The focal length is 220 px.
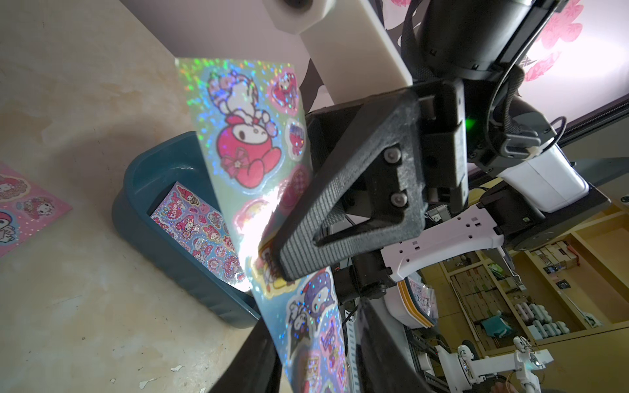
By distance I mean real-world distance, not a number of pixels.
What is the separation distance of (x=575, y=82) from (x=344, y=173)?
85.8 centimetres

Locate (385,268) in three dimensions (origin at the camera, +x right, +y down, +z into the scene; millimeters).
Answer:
(134, 145, 427)

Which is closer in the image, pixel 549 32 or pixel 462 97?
pixel 462 97

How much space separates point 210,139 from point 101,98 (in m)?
0.335

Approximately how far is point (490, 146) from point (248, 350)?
0.205m

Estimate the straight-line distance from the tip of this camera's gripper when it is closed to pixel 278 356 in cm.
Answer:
2.2

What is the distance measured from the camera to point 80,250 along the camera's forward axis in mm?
198

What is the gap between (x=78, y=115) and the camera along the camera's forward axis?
244 mm

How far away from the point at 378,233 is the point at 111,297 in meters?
0.250

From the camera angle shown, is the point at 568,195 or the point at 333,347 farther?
the point at 568,195

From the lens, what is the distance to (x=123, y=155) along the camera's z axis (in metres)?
0.265

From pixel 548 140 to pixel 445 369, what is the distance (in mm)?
897

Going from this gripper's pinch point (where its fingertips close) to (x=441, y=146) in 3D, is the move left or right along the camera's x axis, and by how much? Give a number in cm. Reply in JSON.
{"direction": "right", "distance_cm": 5.8}

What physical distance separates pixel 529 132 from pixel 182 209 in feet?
1.188

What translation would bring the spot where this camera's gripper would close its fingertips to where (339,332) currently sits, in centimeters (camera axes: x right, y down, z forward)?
(1.1, 1.6, 1.3)

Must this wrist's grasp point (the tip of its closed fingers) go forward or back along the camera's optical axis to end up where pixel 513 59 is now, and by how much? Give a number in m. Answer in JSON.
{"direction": "forward", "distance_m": 0.042}

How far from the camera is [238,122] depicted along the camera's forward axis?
0.216 feet

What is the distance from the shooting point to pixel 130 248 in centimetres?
22.9

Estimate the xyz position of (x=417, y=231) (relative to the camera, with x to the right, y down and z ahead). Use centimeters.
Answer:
(5.0, 2.0, 10.9)

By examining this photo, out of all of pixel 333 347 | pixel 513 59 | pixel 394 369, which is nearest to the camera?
pixel 394 369

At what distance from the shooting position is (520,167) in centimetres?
23.2

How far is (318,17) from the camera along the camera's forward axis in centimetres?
9.9

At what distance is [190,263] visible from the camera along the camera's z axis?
0.211 metres

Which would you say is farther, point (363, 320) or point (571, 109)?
point (571, 109)

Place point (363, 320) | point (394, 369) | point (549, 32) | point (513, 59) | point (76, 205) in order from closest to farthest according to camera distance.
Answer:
point (394, 369), point (363, 320), point (513, 59), point (76, 205), point (549, 32)

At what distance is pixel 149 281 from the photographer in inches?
9.07

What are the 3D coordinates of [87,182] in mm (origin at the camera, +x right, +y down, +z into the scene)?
(-234, -5, 224)
